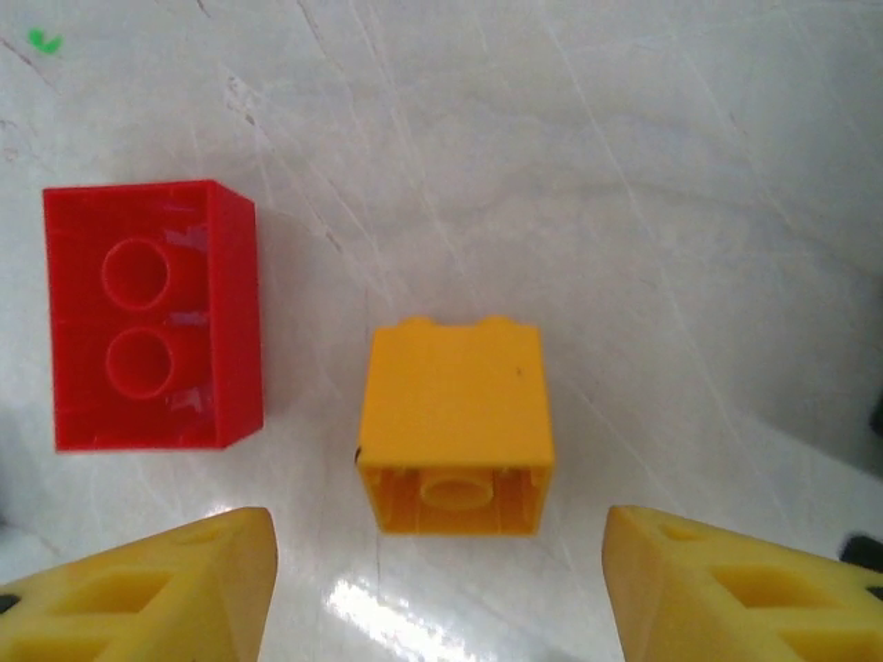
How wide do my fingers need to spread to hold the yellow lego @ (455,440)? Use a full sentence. Width-wise, the yellow lego @ (455,440) comes in at 3.1 centimeters.
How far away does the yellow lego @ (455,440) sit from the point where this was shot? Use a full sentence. From where the picture was taken, the yellow lego @ (455,440) is about 8.7 centimeters away.
